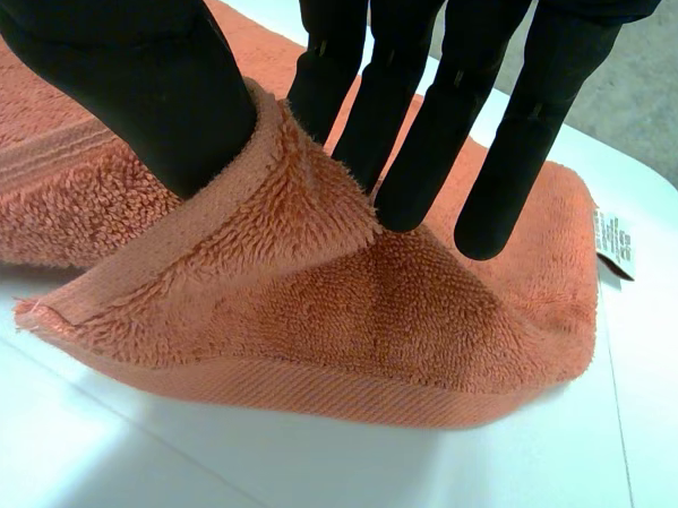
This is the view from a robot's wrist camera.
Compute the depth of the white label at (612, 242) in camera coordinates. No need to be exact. 12 inches.
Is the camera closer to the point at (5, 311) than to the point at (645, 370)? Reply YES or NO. YES.
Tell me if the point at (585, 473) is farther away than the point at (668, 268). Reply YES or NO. NO.
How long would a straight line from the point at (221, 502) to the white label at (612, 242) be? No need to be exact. 11 inches.
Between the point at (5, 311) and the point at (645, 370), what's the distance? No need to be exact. 10 inches.
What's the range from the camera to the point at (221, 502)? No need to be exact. 5 inches.
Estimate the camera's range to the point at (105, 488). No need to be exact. 4 inches.
